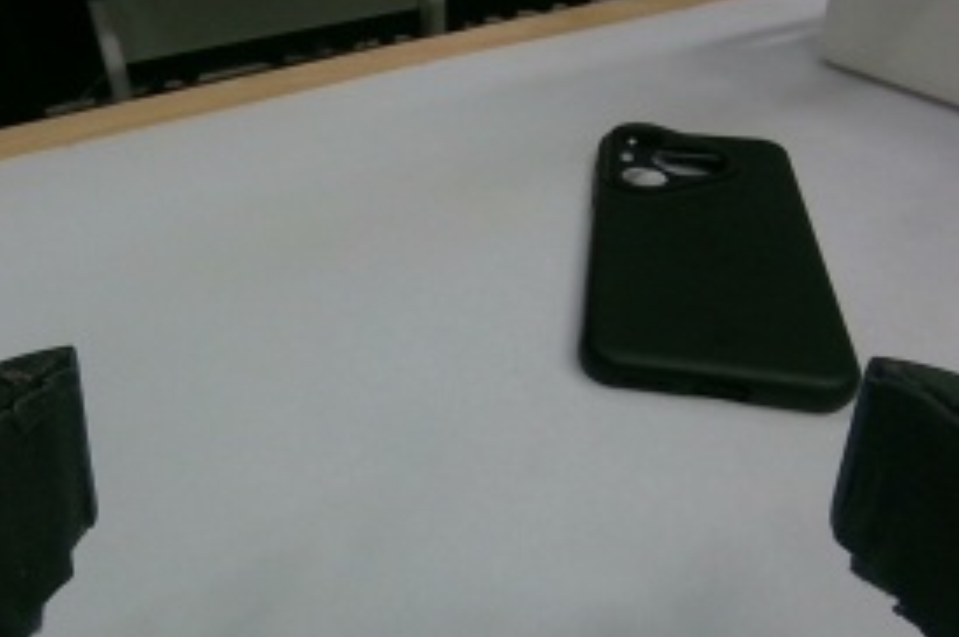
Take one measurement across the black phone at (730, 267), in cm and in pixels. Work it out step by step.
Actual size ≈ 7.6 cm
Edges: (588, 250), (827, 280)
Size in the image = √((827 − 588)² + (280 − 250)²) = 241 px
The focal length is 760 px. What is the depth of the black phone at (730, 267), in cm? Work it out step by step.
Depth = focal length × actual size ÷ size in the image = 760 × 7.6 ÷ 241 = 24.0 cm
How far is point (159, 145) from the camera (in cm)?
36.8
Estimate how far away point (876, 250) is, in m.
0.274
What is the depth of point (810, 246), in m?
0.259
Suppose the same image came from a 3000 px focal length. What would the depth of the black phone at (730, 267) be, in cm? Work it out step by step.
Depth = focal length × actual size ÷ size in the image = 3000 × 7.6 ÷ 241 = 94.6 cm
